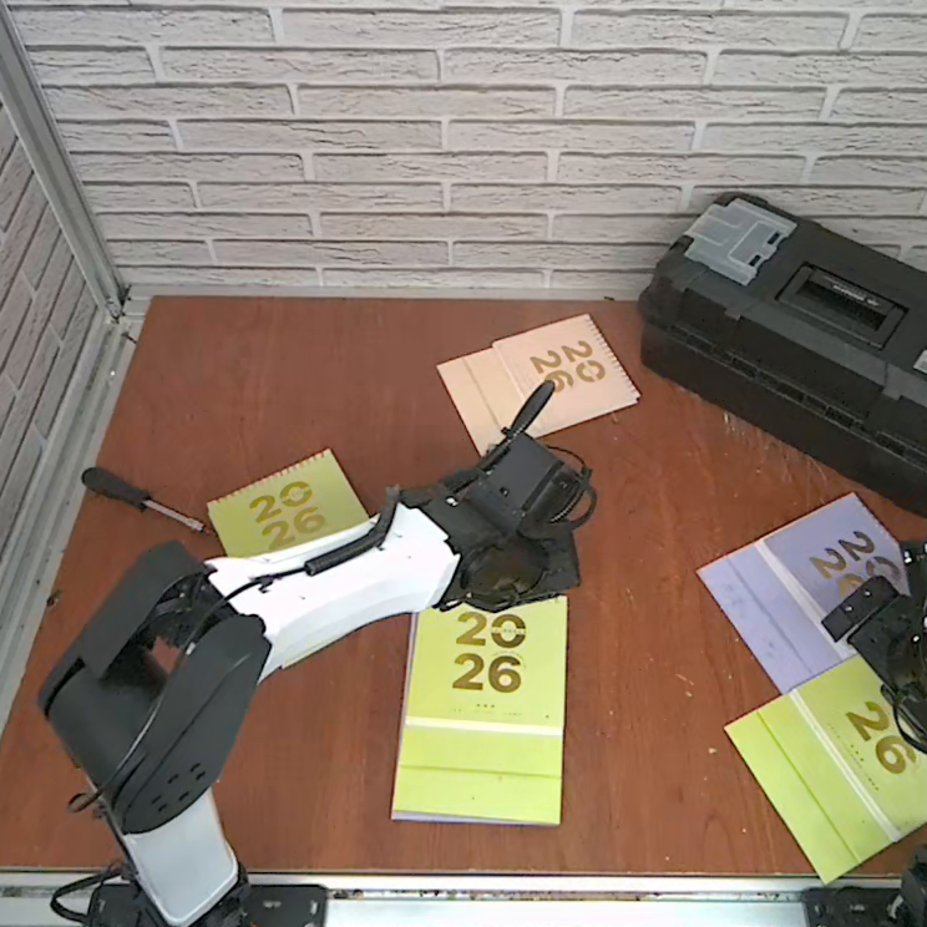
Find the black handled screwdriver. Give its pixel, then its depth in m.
(105, 480), 1.024 m
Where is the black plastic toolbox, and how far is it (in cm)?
(896, 379), 92.8 cm
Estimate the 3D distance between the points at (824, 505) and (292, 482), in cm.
60.2
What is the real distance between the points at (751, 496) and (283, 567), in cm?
65.5
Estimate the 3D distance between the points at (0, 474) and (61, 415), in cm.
15.0
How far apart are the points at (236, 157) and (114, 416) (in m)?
0.352
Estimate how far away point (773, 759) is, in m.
0.856
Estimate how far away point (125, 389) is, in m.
1.129
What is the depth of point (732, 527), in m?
1.018
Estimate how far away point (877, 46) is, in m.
1.005
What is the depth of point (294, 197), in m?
1.156
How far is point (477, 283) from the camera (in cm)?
127.1
